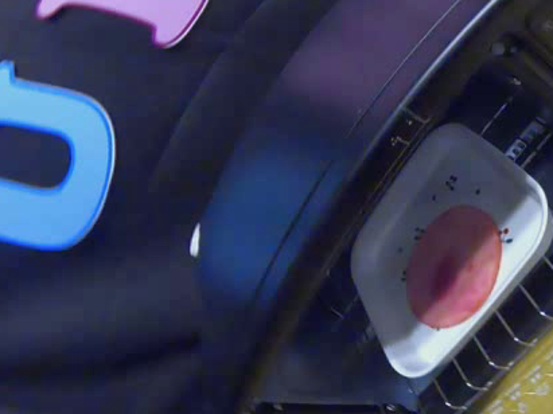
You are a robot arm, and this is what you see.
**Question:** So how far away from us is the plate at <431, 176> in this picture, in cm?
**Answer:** 29.0 centimeters

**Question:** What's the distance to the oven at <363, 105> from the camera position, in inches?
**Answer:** 6.7 inches

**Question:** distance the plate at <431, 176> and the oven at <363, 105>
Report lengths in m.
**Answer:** 0.143 meters

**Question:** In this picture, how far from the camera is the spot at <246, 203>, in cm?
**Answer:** 27.2 centimeters

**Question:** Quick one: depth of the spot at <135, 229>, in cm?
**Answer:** 78.1 centimeters

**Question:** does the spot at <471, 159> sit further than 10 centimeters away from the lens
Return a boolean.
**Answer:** true

